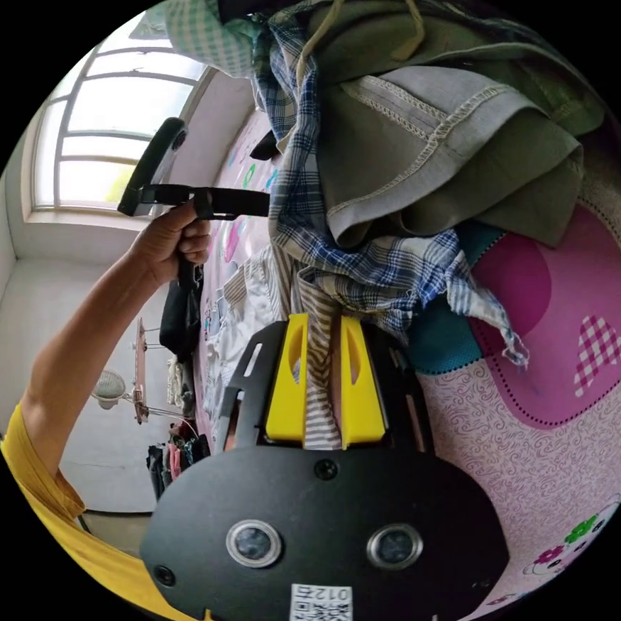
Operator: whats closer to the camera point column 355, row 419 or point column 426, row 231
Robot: point column 355, row 419
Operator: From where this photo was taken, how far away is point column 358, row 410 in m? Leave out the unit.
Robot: 0.064
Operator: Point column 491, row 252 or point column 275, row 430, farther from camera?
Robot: point column 491, row 252
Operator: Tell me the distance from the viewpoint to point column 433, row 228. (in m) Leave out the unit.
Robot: 0.093
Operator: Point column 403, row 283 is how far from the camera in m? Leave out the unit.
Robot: 0.108
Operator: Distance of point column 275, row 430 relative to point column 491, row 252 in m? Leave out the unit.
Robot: 0.146
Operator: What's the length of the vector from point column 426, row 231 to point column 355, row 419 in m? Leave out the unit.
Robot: 0.103
